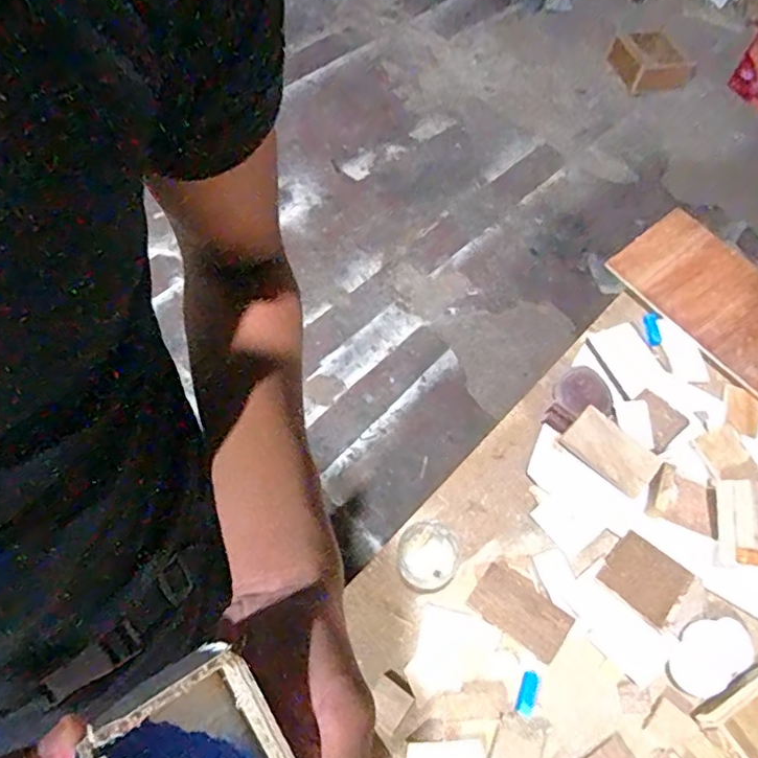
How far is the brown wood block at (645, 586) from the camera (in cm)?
68.6
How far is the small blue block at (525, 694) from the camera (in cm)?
62.7
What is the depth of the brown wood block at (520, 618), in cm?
66.4
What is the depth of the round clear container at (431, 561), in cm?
65.1
